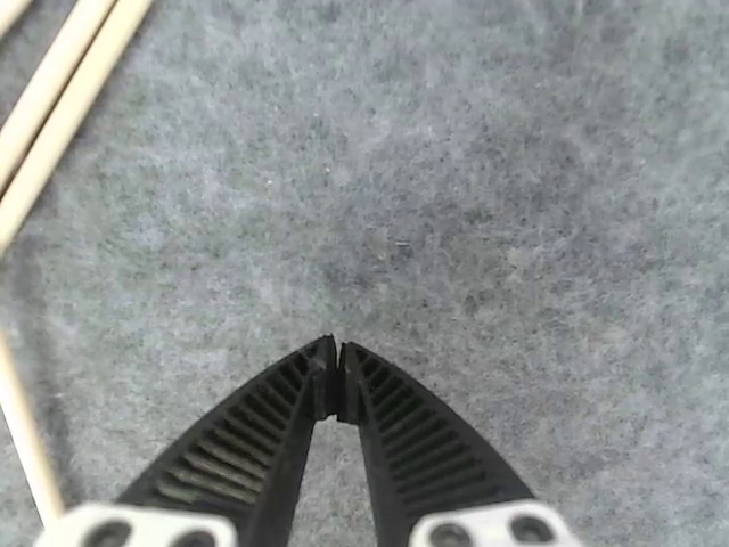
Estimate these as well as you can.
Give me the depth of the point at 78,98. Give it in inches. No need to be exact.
5 inches

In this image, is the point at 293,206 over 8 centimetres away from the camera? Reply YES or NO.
YES

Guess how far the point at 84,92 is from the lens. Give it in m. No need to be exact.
0.12 metres

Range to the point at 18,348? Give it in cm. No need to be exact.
13 centimetres

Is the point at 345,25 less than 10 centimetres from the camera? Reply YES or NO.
NO

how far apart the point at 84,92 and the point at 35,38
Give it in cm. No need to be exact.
2 centimetres

